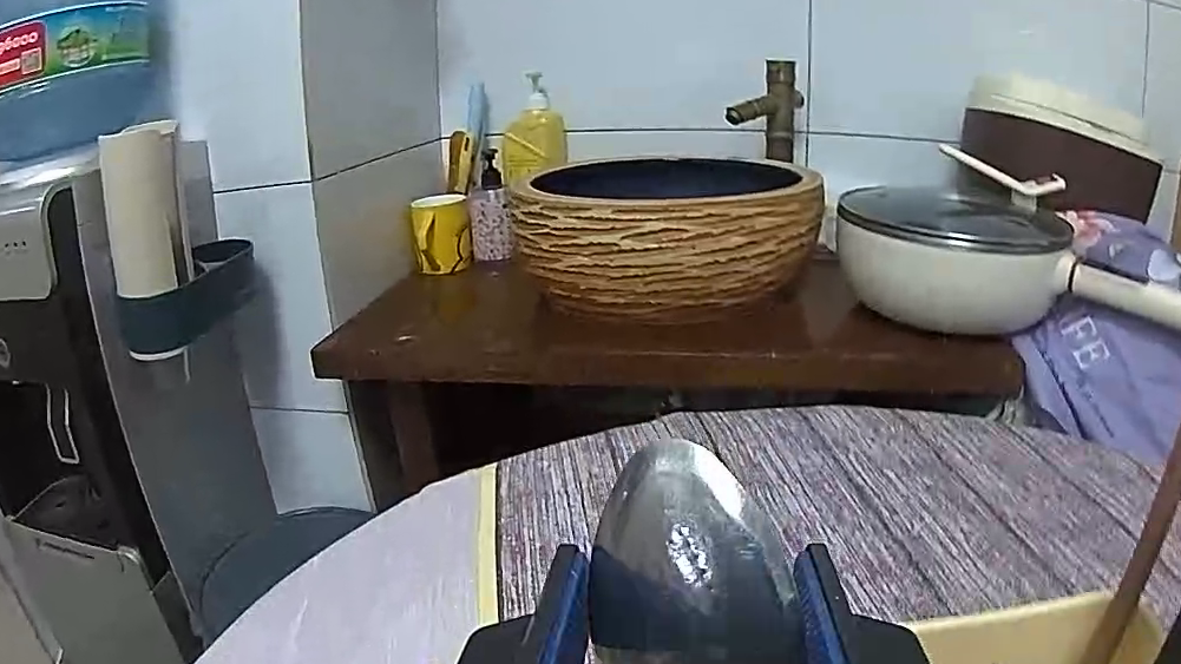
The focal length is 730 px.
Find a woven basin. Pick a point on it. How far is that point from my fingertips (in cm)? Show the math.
Where the fingertips would meet: pixel (688, 568), depth ≈ 13.1 cm
Woven basin: pixel (666, 241), depth ≈ 71.3 cm
Ahead = object depth − fingertip depth = 71.3 − 13.1 = 58.2 cm
Right of the fingertips ≈ -2.3 cm
Down from the fingertips ≈ -17.1 cm
Distance = √(ahead² + right² + down²) = √(58.2² + (-2.3)² + (-17.1)²) = 60.7 cm
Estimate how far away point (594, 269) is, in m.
0.746
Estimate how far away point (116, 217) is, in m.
0.523
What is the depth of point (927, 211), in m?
0.767
